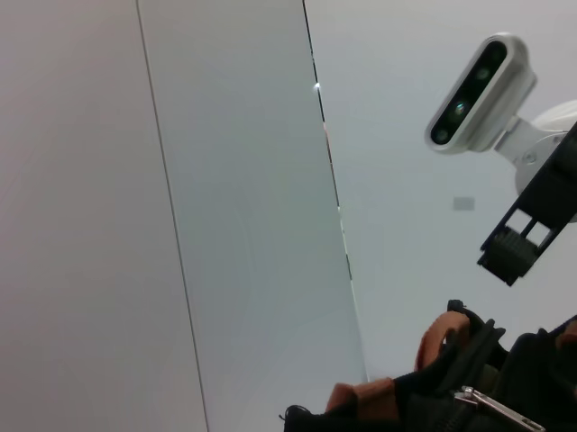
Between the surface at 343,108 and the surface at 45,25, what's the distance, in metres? Around 0.546 metres.
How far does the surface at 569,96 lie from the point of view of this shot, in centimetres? Around 77.8 centimetres.
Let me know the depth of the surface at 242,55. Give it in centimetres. Around 77.2 centimetres.
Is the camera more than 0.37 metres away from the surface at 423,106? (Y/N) Y.
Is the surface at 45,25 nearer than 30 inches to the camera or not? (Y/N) Y.
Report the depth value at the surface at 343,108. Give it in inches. Around 37.1 inches.
